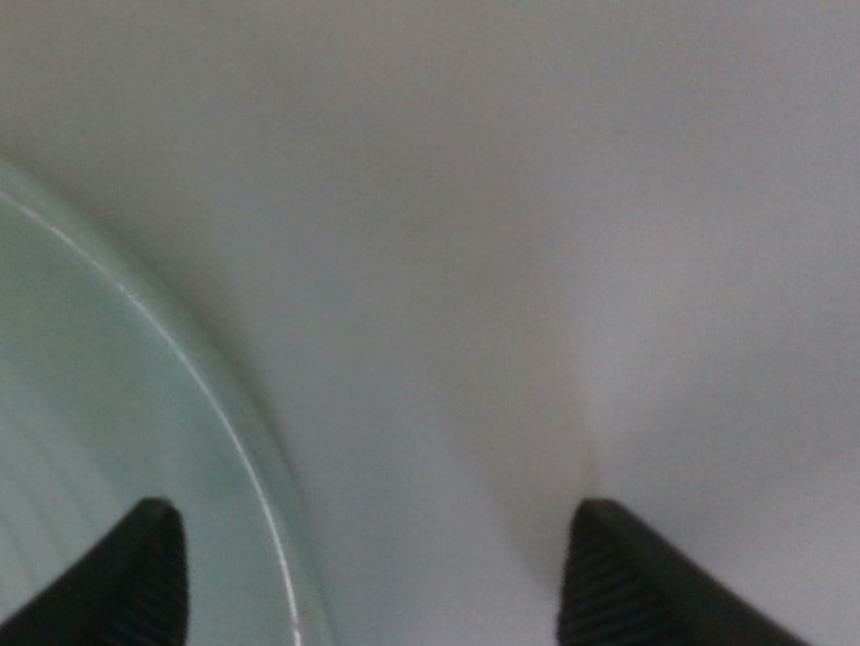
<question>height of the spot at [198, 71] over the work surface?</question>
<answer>around 0.0 centimeters</answer>
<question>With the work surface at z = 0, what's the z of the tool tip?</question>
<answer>around 2.6 centimeters</answer>
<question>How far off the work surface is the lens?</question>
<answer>around 13.4 centimeters</answer>
